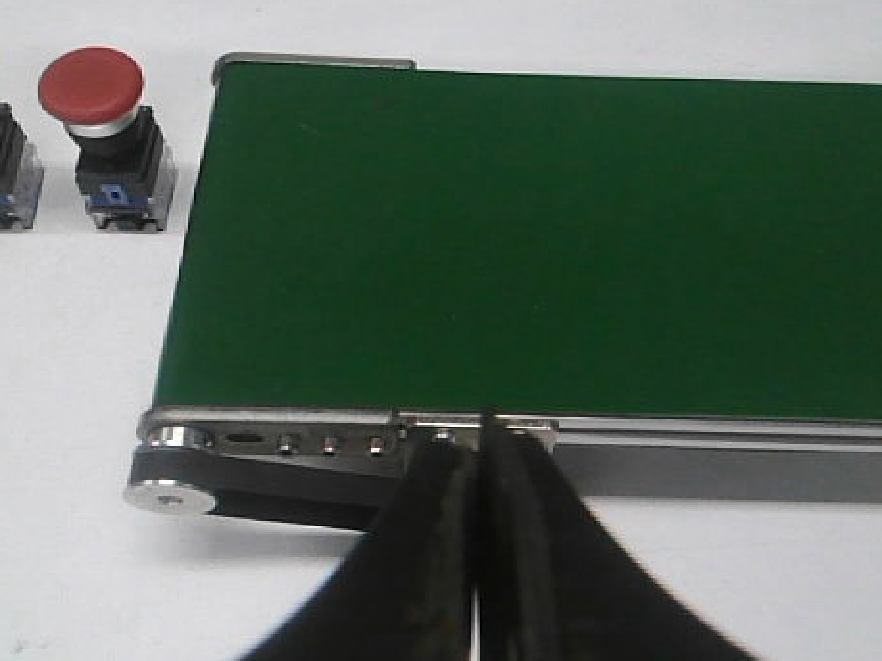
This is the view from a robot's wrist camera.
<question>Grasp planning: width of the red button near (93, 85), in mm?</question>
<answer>38 millimetres</answer>
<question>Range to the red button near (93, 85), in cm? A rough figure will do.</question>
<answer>36 centimetres</answer>
